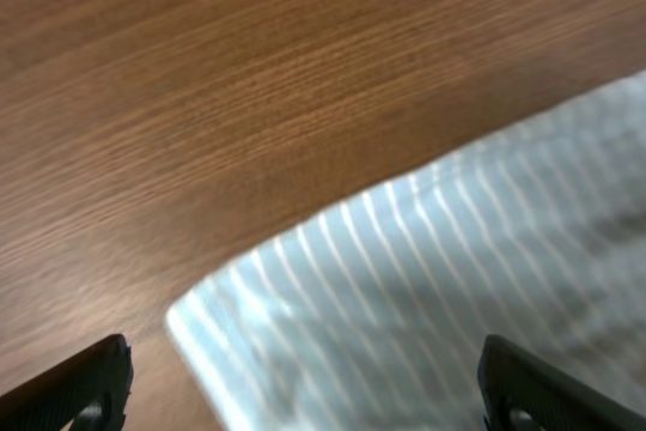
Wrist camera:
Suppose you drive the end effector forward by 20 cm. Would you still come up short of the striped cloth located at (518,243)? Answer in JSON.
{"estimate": false}
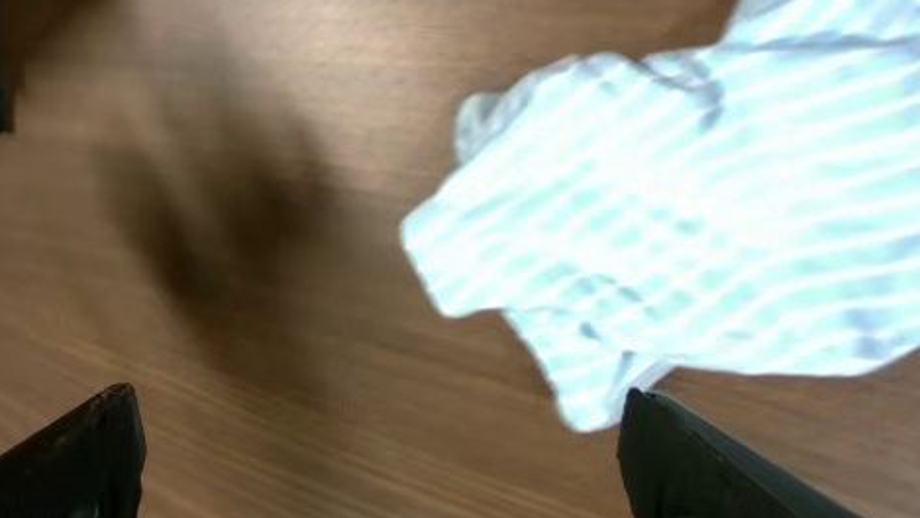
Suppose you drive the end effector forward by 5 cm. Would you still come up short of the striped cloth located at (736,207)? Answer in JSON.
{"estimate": true}
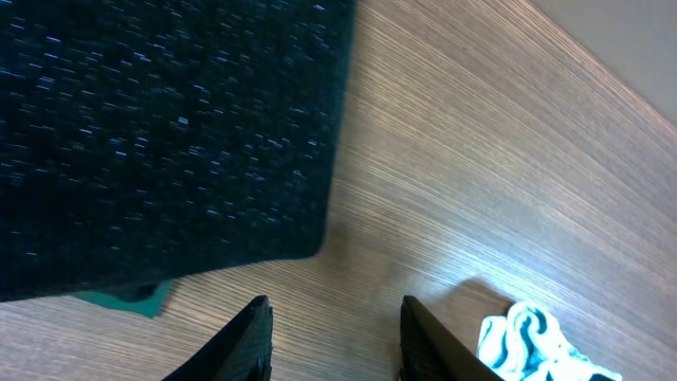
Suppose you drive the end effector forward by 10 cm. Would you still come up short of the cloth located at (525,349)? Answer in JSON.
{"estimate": true}
